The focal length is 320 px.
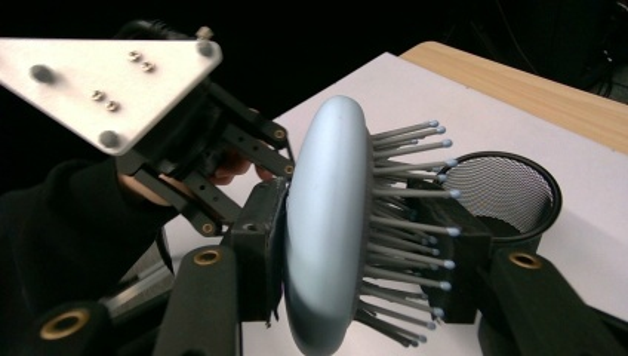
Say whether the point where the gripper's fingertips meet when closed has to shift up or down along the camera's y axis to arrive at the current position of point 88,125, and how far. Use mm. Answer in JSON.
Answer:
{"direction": "up", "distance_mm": 31}

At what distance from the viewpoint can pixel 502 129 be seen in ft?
1.34

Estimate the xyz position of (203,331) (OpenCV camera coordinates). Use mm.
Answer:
(-17, 24, 50)

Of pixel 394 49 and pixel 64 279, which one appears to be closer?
pixel 64 279

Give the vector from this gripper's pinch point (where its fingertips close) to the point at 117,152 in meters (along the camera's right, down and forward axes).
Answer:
(-0.093, -0.020, 0.026)

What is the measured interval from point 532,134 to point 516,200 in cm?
15.8

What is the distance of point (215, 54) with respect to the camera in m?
0.14

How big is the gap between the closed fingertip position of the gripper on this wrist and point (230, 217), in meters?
0.09

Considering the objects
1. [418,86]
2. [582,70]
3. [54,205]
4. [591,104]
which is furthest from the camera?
[582,70]

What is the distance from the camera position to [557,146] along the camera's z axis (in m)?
0.37

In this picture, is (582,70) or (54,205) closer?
(54,205)

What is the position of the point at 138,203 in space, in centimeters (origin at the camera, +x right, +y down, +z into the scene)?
(-12.8, 1.8, 23.5)

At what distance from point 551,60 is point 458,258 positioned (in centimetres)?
151.3

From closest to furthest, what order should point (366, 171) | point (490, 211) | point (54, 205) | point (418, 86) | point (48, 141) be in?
point (366, 171) → point (54, 205) → point (490, 211) → point (418, 86) → point (48, 141)

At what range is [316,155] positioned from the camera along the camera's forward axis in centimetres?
7.6

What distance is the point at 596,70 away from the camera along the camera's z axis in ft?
3.93

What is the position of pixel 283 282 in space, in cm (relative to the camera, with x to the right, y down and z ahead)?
(-0.7, 2.6, 8.1)

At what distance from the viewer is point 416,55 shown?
2.031ft

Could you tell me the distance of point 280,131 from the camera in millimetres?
201

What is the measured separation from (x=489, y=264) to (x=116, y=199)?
235mm

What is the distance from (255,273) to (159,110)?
0.10 m

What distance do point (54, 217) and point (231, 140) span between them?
14.7 centimetres

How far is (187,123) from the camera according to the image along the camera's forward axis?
18.5cm

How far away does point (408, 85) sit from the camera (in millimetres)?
535

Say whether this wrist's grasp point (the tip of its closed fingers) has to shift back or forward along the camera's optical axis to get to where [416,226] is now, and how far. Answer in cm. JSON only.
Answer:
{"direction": "back", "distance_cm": 3.2}

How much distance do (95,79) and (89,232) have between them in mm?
147

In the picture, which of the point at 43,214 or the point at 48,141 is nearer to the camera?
the point at 43,214
